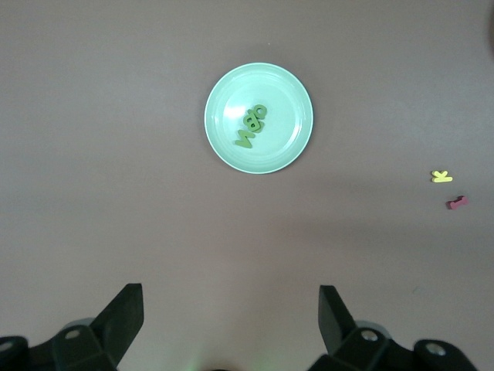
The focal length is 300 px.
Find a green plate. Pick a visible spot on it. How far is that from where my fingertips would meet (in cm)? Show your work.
Where the fingertips would meet: at (230, 302), depth ≈ 16.4 cm
Green plate: at (255, 84), depth ≈ 55.6 cm
Ahead = object depth - fingertip depth = 55.6 - 16.4 = 39.2 cm
Right of the fingertips ≈ 2.1 cm
Down from the fingertips ≈ -25.6 cm
Total distance = sqrt(ahead^2 + right^2 + down^2) = sqrt(39.2^2 + 2.1^2 + (-25.6)^2) = 46.9 cm
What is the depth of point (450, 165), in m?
0.57
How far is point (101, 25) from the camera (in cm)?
55.9
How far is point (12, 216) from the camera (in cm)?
63.5
